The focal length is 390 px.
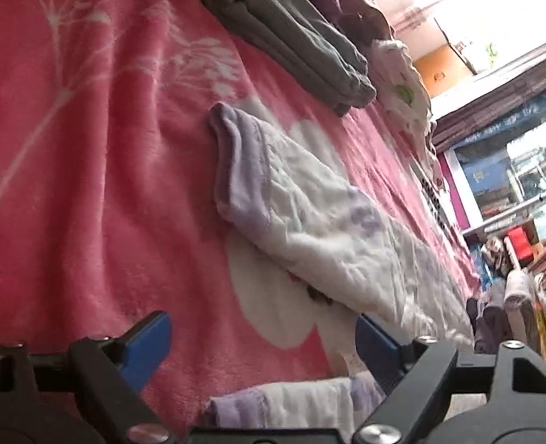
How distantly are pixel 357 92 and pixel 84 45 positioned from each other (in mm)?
330

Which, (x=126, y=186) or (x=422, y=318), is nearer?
(x=126, y=186)

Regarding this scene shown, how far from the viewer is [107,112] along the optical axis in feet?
0.568

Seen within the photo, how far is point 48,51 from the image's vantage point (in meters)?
0.156

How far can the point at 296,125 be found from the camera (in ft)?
1.126

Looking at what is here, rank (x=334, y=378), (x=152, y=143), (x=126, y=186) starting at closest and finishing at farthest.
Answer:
(x=126, y=186) < (x=152, y=143) < (x=334, y=378)

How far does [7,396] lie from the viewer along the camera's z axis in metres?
0.059

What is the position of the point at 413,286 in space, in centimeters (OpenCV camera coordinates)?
(14.0, 6.3, 37.0)

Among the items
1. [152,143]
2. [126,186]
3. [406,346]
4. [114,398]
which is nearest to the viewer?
[114,398]

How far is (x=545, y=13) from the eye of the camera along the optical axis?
2.589 m

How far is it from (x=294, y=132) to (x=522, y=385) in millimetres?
285

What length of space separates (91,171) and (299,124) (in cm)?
23.0

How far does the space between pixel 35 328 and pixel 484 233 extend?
1993 millimetres

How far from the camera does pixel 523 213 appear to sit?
170.6cm

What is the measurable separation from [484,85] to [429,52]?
1.402m

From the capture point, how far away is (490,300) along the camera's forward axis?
0.616m

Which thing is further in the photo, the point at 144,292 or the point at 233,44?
the point at 233,44

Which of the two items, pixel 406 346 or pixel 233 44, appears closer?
pixel 406 346

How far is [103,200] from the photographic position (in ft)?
0.502

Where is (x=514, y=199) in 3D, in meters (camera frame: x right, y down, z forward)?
(1.296, -0.127, 1.823)

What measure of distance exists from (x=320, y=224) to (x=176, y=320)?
0.422ft

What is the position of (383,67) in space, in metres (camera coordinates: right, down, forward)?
(0.227, -0.318, 0.743)

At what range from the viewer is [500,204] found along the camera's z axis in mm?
1876
